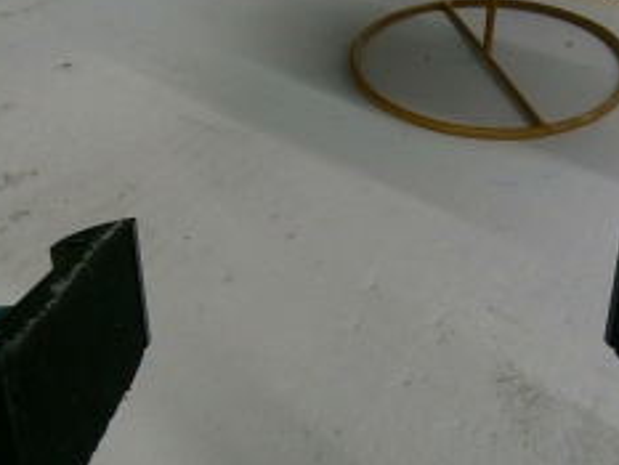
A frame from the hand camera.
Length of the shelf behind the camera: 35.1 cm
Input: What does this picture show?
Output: A scuffed, pale surface with a gold-coloured metal ring with a bar across it near the top, and dark gripper fingers at the left and right edges.
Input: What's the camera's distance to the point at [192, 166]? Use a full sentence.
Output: As far as I can tell, the point at [192, 166] is 28.4 cm from the camera.
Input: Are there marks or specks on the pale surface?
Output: Yes, it has scattered marks and specks.
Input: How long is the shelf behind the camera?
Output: 35.1 cm
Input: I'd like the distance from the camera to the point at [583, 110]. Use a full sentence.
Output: The z-distance from the camera to the point at [583, 110] is 29.4 cm.
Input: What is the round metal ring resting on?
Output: The pale surface.
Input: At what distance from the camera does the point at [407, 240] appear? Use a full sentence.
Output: The estimated depth of the point at [407, 240] from the camera is 23.7 cm.
